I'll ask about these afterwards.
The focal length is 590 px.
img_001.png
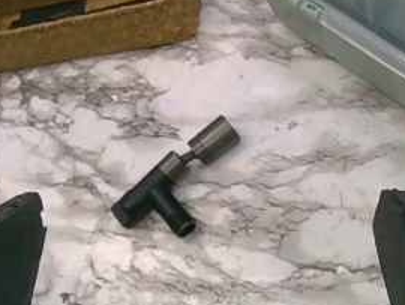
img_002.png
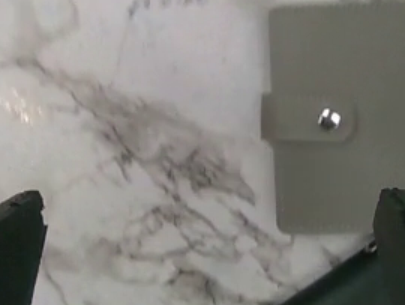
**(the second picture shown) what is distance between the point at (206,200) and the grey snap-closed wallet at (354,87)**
about 9.0 cm

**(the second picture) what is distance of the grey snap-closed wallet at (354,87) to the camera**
about 26.2 cm

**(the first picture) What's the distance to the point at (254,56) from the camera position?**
about 56.1 cm

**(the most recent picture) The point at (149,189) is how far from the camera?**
about 29.4 cm

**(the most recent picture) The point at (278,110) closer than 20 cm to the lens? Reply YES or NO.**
NO

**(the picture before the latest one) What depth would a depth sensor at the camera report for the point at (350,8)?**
about 40.7 cm

